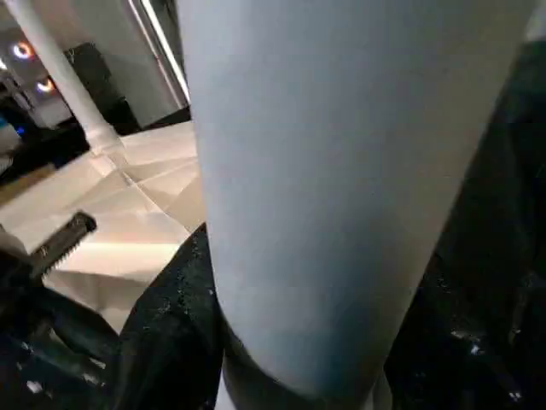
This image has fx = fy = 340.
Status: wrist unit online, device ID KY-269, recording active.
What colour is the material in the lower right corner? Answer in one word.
Black
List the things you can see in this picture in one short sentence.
A pale grey rounded column, shiny black sheeting, a white pole, a pale panelled surface, a dark toothed part and some small glowing lights.
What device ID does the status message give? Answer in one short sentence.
The device ID is KY-269.
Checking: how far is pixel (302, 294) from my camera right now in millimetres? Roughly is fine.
58
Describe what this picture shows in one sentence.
A smooth pale grey column stands close to the camera with shiny black material around its lower end, while a pale panelled surface, a white pole and small glowing lights appear behind it on the left.
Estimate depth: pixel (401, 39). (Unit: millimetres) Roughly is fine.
38
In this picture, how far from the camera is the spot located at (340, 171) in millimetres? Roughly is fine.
46
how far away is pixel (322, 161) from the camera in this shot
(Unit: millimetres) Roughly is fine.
46
